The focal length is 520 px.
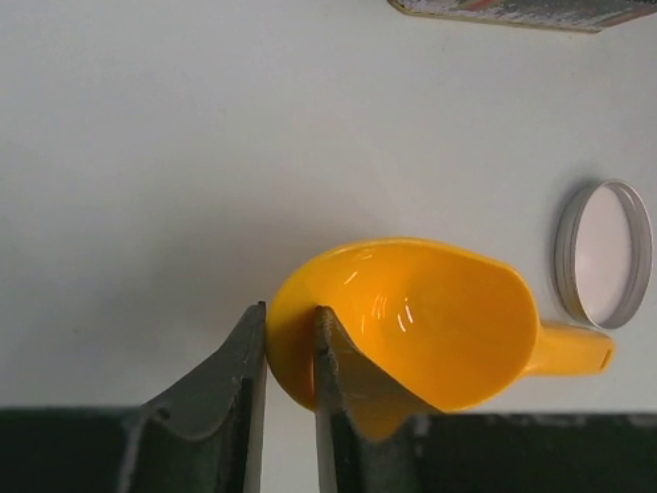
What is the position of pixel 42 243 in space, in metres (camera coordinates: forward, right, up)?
(0.142, -0.082, 0.001)

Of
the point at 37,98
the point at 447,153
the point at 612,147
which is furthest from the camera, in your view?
the point at 612,147

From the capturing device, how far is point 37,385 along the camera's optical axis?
0.141m

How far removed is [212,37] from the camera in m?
0.172

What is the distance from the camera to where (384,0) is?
0.710ft

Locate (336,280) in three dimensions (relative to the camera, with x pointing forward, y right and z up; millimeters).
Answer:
(156, 2, -10)

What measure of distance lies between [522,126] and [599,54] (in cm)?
8.7

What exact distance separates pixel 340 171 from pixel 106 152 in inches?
3.44

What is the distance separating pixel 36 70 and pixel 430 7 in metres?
0.155

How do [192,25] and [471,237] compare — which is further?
[471,237]

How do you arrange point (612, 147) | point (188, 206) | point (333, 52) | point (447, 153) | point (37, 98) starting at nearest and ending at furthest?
1. point (37, 98)
2. point (188, 206)
3. point (333, 52)
4. point (447, 153)
5. point (612, 147)

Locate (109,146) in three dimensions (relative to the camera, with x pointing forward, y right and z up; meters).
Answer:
(0.153, -0.066, 0.030)

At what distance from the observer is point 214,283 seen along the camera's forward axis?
6.78 inches

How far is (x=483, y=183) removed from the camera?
251 millimetres

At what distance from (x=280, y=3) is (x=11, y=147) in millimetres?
105

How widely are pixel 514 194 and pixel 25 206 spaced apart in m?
0.219

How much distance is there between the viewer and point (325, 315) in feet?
0.446

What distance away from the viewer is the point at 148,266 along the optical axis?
0.523 feet

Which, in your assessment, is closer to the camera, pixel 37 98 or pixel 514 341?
pixel 37 98

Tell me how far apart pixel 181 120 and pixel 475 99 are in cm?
14.5

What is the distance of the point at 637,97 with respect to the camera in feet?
1.099

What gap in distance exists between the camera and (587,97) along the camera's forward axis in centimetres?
30.3

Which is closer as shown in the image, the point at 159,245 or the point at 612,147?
the point at 159,245
